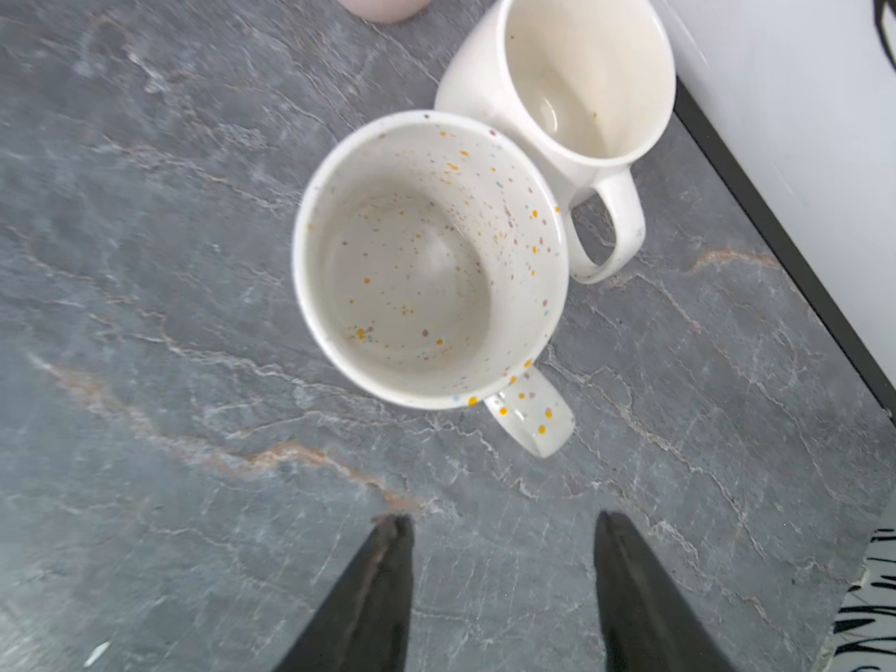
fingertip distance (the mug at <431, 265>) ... 15.4 cm
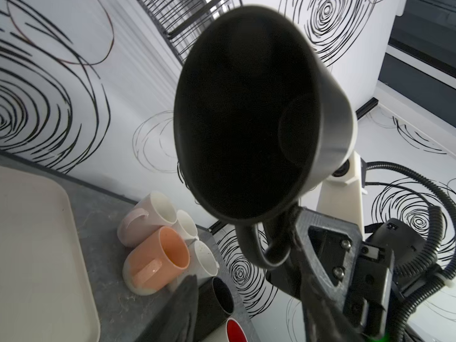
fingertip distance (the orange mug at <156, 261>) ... 32.7 cm
